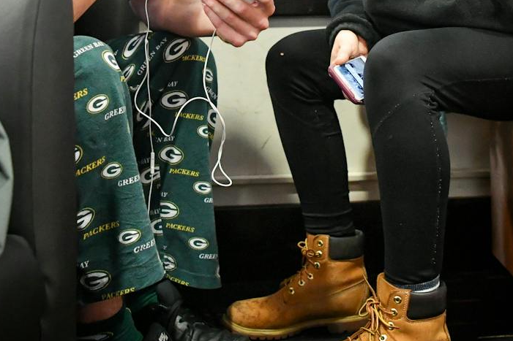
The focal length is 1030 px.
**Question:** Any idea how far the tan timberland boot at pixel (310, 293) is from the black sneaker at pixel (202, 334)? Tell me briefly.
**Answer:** It comes to 0.8 ft.

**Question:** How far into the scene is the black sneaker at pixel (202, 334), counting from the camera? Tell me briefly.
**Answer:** 5.4 ft from the camera.

